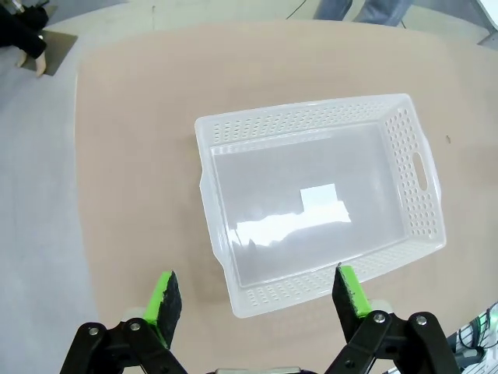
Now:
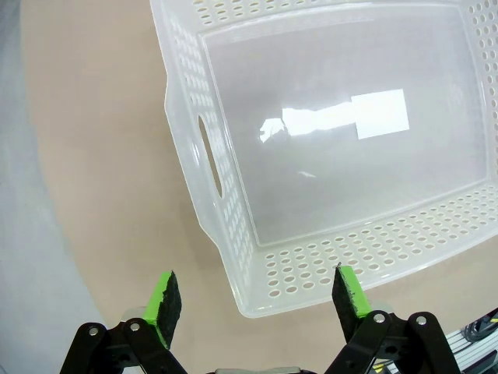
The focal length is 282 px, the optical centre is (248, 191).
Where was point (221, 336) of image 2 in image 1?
[210, 364]
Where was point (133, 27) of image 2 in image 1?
[168, 135]
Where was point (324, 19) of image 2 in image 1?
[286, 141]
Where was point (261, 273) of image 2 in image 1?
[244, 298]
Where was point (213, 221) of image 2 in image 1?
[221, 251]
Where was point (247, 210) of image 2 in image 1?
[235, 261]
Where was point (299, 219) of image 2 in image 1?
[269, 268]
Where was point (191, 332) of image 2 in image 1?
[185, 360]
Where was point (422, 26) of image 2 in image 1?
[349, 140]
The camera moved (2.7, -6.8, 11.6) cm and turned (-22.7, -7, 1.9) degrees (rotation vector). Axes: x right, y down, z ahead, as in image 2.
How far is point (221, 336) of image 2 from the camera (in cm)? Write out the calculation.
Same point in image 1: (210, 364)
Lens distortion: too large to triangulate
Estimated depth ≈ 27.2 cm
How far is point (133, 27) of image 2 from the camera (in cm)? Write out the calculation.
Same point in image 1: (168, 135)
Lens distortion: too large to triangulate
Estimated depth ≈ 19.4 cm
